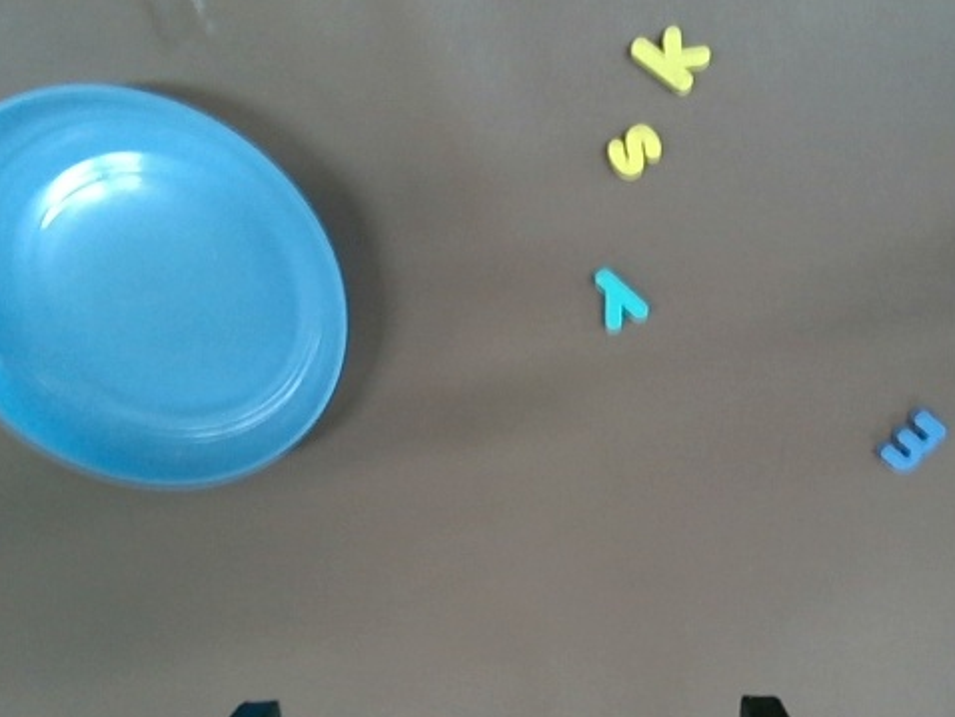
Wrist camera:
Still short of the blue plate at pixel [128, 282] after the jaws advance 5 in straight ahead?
Yes
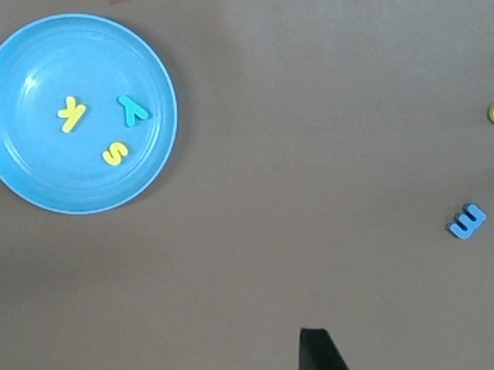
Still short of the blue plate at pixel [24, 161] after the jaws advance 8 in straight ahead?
Yes
